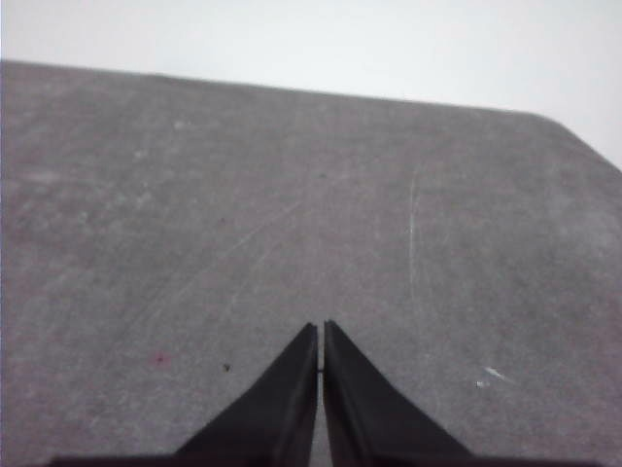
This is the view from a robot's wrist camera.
How far away from the viewer does the spot at pixel column 589, row 339 sit? Roughly is fine.
Approximately 30 cm
Judging from the image, how far is the spot at pixel column 209, row 104 from the spot at pixel column 313, row 172? Roughly is fine.
Approximately 22 cm
Tell me the distance from the camera to the spot at pixel column 313, row 172. Roughly is fine.
Approximately 46 cm
depth from camera for the spot at pixel column 214, row 202
Roughly is fine.
Approximately 39 cm
Can you tell how far the spot at pixel column 38, row 311 is from the camera? Roughly is fine.
Approximately 27 cm
Range to the spot at pixel column 470, row 161? Roughly is fine.
Approximately 52 cm
Estimate the real-world distance between the spot at pixel column 470, row 161 and the spot at pixel column 381, row 38. Roughly is fine.
Approximately 24 cm
What's the depth to the spot at pixel column 209, row 104? Roughly is fine.
Approximately 59 cm
